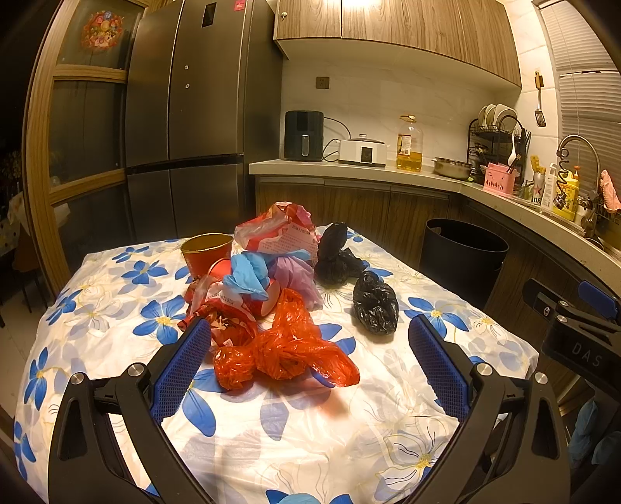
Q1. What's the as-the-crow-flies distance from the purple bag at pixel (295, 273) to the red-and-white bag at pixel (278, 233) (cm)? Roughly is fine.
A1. 6

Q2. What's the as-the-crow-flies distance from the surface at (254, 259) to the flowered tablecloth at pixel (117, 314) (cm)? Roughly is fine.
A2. 23

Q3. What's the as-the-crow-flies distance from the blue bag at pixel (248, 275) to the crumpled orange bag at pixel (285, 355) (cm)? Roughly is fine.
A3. 10

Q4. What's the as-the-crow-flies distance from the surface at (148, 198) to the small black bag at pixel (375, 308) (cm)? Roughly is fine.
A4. 120

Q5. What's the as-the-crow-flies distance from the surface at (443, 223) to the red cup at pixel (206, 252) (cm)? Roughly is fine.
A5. 59

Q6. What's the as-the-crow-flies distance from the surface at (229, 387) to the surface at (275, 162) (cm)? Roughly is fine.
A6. 109

